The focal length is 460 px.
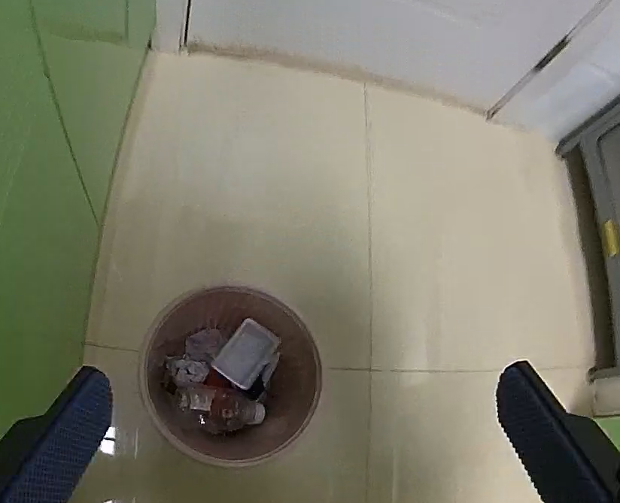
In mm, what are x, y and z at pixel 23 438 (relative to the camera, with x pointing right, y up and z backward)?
(-57, -38, -74)

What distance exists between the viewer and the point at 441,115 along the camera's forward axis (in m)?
0.981

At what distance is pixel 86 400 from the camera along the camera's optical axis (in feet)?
0.312

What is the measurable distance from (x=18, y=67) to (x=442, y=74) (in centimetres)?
85.7

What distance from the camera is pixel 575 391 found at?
0.869 meters

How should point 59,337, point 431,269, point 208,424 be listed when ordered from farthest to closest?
1. point 431,269
2. point 208,424
3. point 59,337

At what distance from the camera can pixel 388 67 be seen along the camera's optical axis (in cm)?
90.2

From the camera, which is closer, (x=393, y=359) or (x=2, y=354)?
(x=2, y=354)

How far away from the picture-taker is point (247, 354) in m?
0.629

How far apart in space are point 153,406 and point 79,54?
36.9cm

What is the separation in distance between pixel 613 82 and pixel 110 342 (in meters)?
1.131

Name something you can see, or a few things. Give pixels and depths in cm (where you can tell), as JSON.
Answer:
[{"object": "round pinkish waste bin", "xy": [160, 355]}, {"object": "white rectangular tray", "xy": [247, 349], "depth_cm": 63.0}, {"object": "plastic bottle", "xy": [225, 410], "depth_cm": 61.3}]

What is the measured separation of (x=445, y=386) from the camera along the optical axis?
78.1cm

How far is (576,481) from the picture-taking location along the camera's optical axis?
0.070 meters

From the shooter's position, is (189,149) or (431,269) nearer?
(189,149)

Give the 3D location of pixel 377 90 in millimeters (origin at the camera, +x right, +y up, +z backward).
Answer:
(146, 345, -945)

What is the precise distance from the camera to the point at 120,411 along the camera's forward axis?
23.94 inches

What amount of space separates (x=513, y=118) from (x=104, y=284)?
37.95 inches
